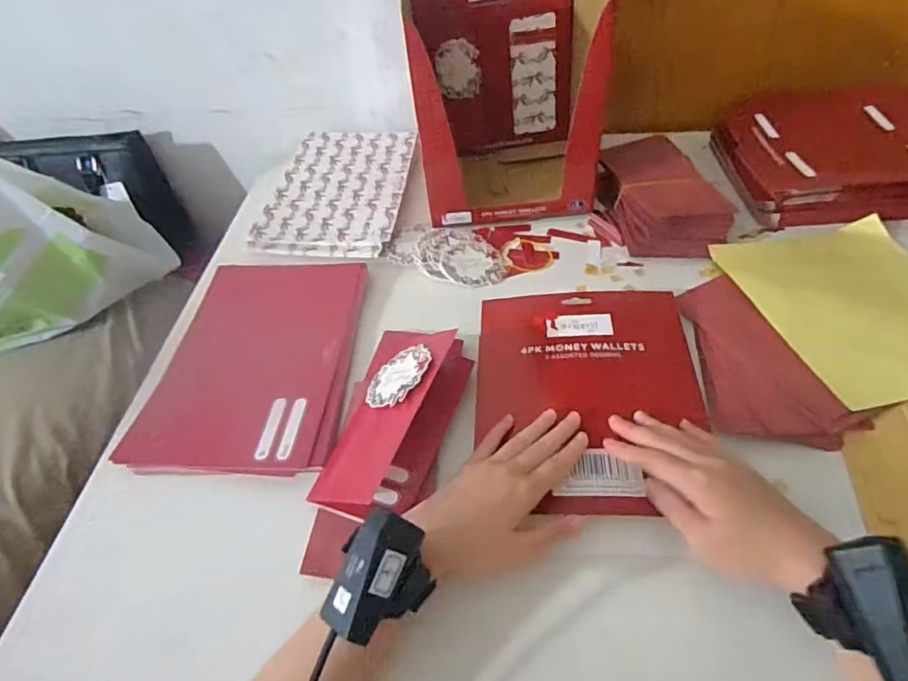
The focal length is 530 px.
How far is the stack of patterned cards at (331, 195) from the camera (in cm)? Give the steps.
Endpoints: (248, 244), (415, 134)
Actual size ~ 27.2 cm
Apparent size = sqrt((415 - 248)**2 + (244 - 134)**2) = 200 px
Depth = focal length * actual size / apparent size = 530 * 27.2 / 200 = 72.1 cm
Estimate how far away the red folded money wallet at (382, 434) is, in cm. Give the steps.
Endpoints: (446, 330), (356, 521)
Actual size ~ 18.3 cm
Apparent size = sqrt((446 - 356)**2 + (521 - 330)**2) = 211 px
Depth = focal length * actual size / apparent size = 530 * 18.3 / 211 = 46.0 cm
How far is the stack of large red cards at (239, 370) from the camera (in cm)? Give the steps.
Endpoints: (111, 460), (366, 267)
Actual size ~ 32.2 cm
Apparent size = sqrt((366 - 111)**2 + (460 - 267)**2) = 320 px
Depth = focal length * actual size / apparent size = 530 * 32.2 / 320 = 53.3 cm
